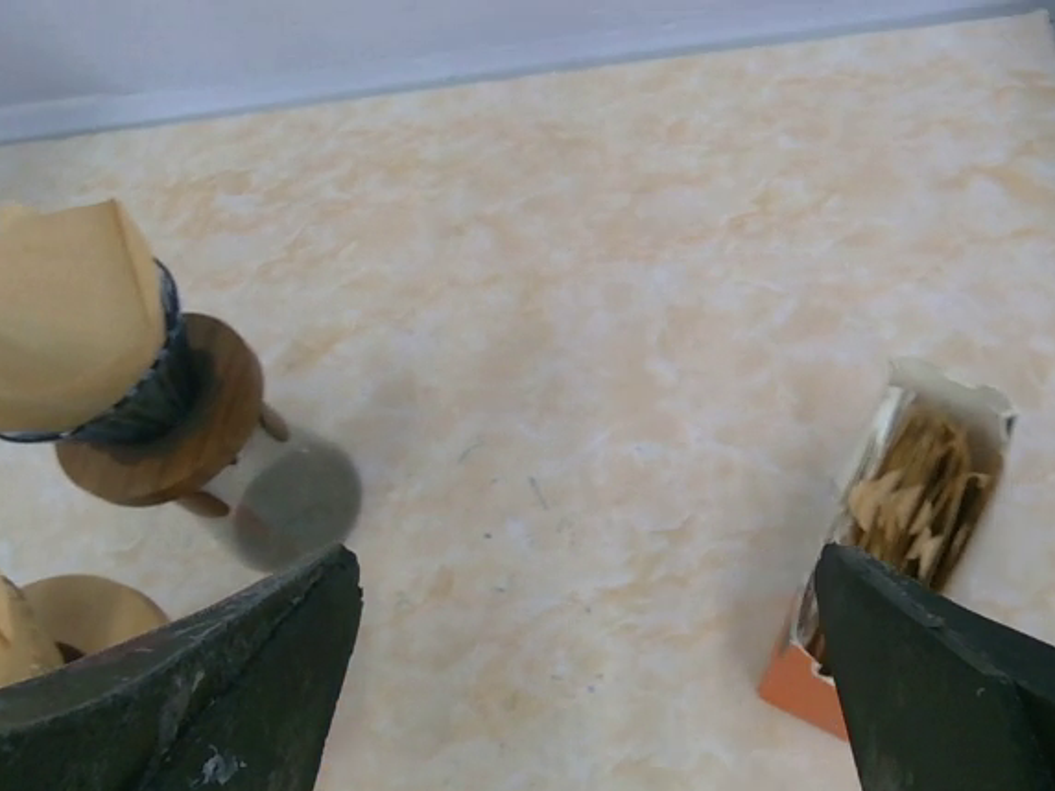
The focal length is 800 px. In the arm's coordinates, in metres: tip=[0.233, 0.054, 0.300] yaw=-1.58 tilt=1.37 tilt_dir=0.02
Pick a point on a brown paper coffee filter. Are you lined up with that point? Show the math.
Brown paper coffee filter: pixel (34, 336)
Where the gripper would land if lowered straight down: (691, 764)
Gap right in the image ~ -0.232 m
Gap up in the image ~ 0.130 m
Image right, in the arm's axes = (cos(yaw), sin(yaw)) = (cos(-1.58), sin(-1.58)) = (-0.009, -1.000)
Image up, in the arm's axes = (-sin(yaw), cos(yaw)) = (1.000, -0.009)
Move = gap right * image right + gap up * image up = -0.232 * (-0.009, -1.000) + 0.130 * (1.000, -0.009) = (0.132, 0.231) m
Goal = tip + move = (0.233, 0.054) + (0.132, 0.231) = (0.365, 0.285) m
Distance to move = sqrt(0.132**2 + 0.231**2) = 0.266 m
Lined up (within 0.02 m)? 0.266 >= 0.02, so no
